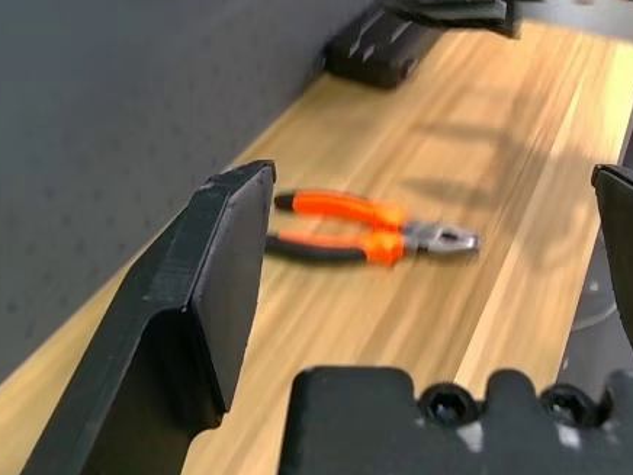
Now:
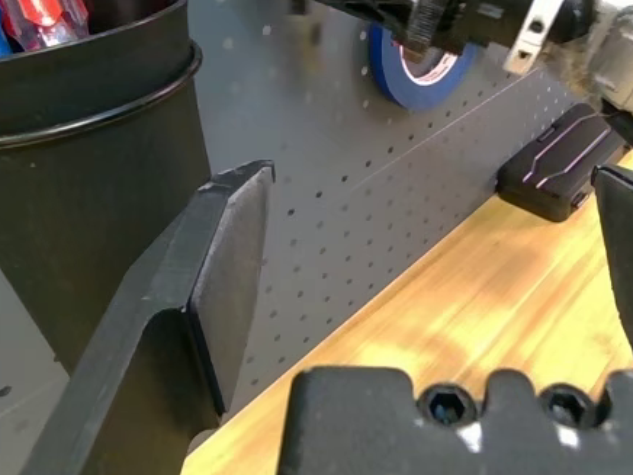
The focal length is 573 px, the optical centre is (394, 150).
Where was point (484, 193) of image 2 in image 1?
[310, 74]
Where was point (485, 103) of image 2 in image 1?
out of view
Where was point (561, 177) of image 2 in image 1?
[388, 47]
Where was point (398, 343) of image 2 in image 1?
hidden
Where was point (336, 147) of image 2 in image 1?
[100, 19]
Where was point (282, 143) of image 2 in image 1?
[16, 12]
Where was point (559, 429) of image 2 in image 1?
on the gripper
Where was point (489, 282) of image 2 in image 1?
[322, 159]
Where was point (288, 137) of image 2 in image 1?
[23, 5]
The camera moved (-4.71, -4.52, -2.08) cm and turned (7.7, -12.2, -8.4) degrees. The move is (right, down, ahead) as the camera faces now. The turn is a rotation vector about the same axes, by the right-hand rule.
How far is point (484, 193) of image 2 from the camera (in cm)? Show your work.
In image 1: (310, 74)
Lens distortion: small
With the camera's turn undone = (310, 74) rotated by (-7.7, 12.2, 8.4) degrees = (439, 149)
Parallax in x = 439 − 484 = -45 px
Pixels from centre = 439 − 394 = 45 px
Depth = (focal length × move right − pixels from centre × move ahead) ÷ parallax = (573 × (-4.71) − 45 × (-2.08)) ÷ (-45) = (-2698.83 − (-93.6)) ÷ (-45) = -2605.23 ÷ (-45) = 57.9 cm
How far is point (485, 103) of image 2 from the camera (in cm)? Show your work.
In image 1: out of view, so can't triangulate
Estimated depth ≈ 52.3 cm
